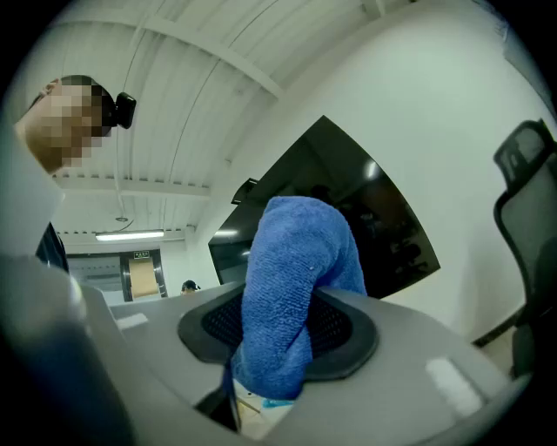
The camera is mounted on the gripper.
What's the range from the camera to the surface at (338, 104)?
80 centimeters
What's the range from the camera to the surface at (174, 200)?
197 centimeters
What's the range from the camera to the surface at (244, 192)?
88 centimeters
What's the range from the camera to the surface at (390, 227)?
34 centimeters
What's the range from the camera to the surface at (267, 199)?
66 centimeters
What's the range from the camera to the surface at (206, 120)?
119 centimeters
Find the distance between the surface at (169, 196) and the camera.
158 centimeters
Please compute the straight-line distance between the surface at (206, 120) and the surface at (169, 196).
117 centimeters
